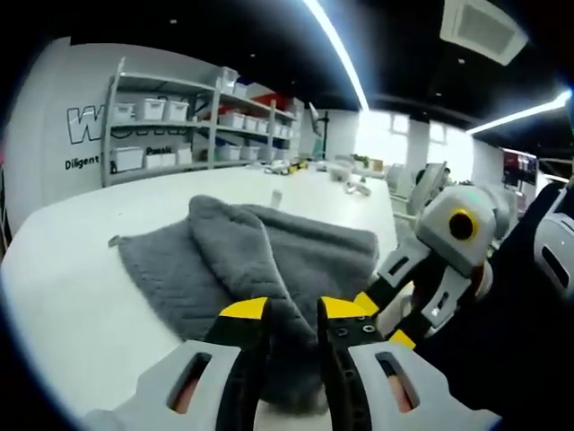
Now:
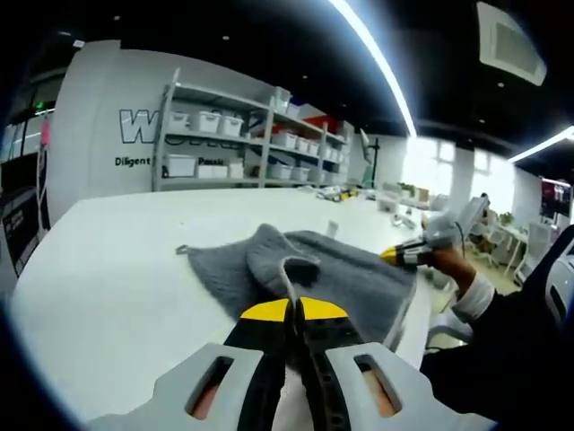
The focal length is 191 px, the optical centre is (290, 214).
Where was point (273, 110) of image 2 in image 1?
[219, 91]
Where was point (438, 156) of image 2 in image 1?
[391, 128]
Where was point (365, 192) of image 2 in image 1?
[315, 164]
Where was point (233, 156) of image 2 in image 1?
[181, 142]
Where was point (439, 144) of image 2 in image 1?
[393, 116]
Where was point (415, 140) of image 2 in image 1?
[368, 113]
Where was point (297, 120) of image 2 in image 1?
[244, 99]
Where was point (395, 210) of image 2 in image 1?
[347, 178]
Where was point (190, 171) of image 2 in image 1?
[138, 162]
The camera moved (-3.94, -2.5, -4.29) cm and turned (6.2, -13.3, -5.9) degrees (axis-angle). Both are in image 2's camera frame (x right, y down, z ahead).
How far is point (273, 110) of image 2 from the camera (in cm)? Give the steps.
Match in image 1: (219, 91)
Lens distortion: too large to triangulate
Depth by eye ≈ 259.9 cm
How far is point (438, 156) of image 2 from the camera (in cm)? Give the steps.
Match in image 1: (391, 128)
Lens distortion: too large to triangulate
Depth by eye ≈ 412.1 cm
